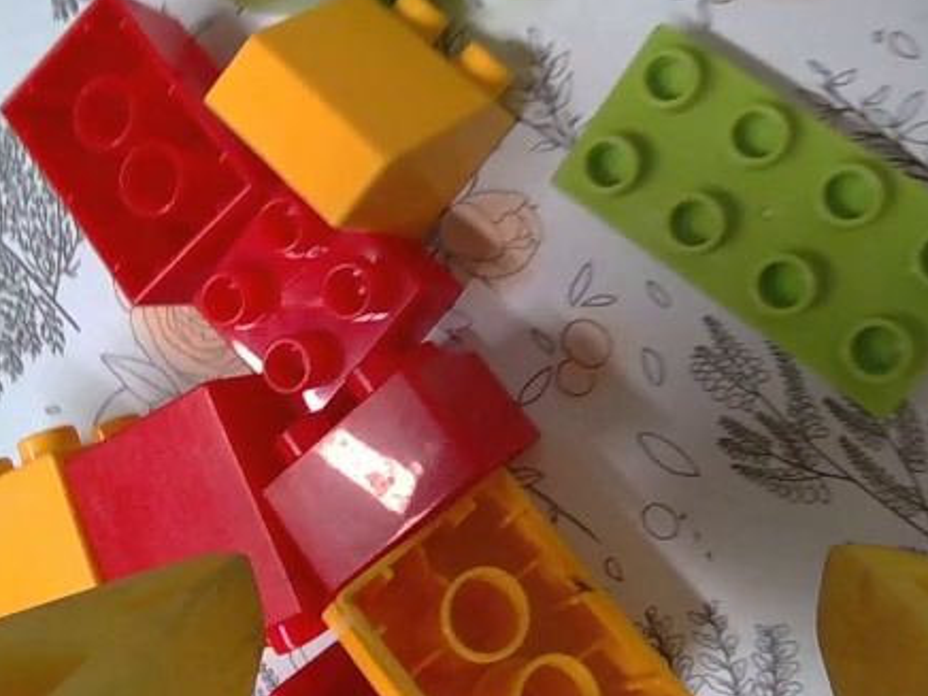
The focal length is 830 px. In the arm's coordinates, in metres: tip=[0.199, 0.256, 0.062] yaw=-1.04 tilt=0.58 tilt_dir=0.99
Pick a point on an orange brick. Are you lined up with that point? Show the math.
Orange brick: at (514, 667)
Spot straight below the gripper: (619, 500)
Offset right in the picture ≈ -0.013 m
Offset up in the picture ≈ -0.020 m
Picture right, in the arm's axes = (cos(yaw), sin(yaw)) = (cos(-1.04), sin(-1.04)) = (0.506, -0.862)
Picture up, in the arm's axes = (-sin(yaw), cos(yaw)) = (0.862, 0.506)
Move = offset right × picture right + offset up × picture up = -0.013 × (0.506, -0.862) + (-0.020) × (0.862, 0.506) = (-0.024, 0.001) m
Goal = tip + move = (0.199, 0.256) + (-0.024, 0.001) = (0.175, 0.257) m
Distance to move = √((-0.024)² + 0.001²) = 0.024 m
Lined up (within 0.02 m)? 0.024 ≥ 0.02, so no
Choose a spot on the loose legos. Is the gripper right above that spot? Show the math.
Loose legos: at (301, 294)
Spot straight below the gripper: (619, 500)
Offset right in the picture ≈ -0.049 m
Offset up in the picture ≈ 0.036 m
Picture right, in the arm's axes = (cos(yaw), sin(yaw)) = (cos(-1.04), sin(-1.04)) = (0.506, -0.862)
Picture up, in the arm's axes = (-sin(yaw), cos(yaw)) = (0.862, 0.506)
Move = offset right × picture right + offset up × picture up = -0.049 × (0.506, -0.862) + 0.036 × (0.862, 0.506) = (0.006, 0.060) m
Goal = tip + move = (0.199, 0.256) + (0.006, 0.060) = (0.205, 0.316) m
Distance to move = √(0.006² + 0.060²) = 0.060 m
Lined up (within 0.02 m)? 0.060 ≥ 0.02, so no
